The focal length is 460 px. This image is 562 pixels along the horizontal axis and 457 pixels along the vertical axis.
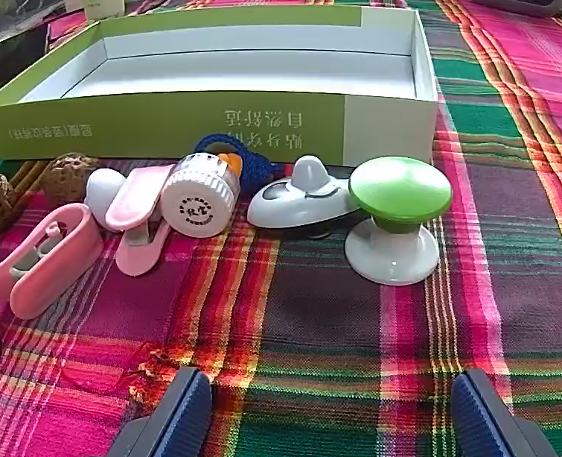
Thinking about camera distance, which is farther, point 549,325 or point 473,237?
point 473,237

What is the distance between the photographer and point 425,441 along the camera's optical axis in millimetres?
107

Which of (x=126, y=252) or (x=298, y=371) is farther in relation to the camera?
(x=126, y=252)

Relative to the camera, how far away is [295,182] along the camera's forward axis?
160mm

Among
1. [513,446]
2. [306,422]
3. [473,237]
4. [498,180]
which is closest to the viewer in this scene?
[513,446]

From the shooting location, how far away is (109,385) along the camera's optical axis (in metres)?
0.128

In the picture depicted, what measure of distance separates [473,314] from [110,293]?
12.5 cm

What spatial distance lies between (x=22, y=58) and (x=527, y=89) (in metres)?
0.425

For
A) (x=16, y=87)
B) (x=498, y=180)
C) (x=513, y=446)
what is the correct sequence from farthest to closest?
(x=16, y=87), (x=498, y=180), (x=513, y=446)

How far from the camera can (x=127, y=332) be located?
0.142m

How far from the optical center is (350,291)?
0.149 meters

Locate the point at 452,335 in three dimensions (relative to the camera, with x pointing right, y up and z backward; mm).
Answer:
(53, -33, -132)

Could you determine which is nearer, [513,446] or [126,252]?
[513,446]

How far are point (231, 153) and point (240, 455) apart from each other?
0.405 feet

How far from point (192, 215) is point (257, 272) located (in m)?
0.032

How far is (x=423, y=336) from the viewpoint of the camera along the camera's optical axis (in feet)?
0.435

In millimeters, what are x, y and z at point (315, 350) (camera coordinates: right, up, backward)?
(10, -36, -133)

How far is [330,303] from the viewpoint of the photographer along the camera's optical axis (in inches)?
5.75

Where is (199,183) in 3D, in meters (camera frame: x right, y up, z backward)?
(-0.028, 0.016, -0.156)

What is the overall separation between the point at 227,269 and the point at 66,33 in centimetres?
42.7

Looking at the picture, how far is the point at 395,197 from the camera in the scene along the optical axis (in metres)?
0.136

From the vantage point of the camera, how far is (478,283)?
147mm

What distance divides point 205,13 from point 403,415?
0.295 meters
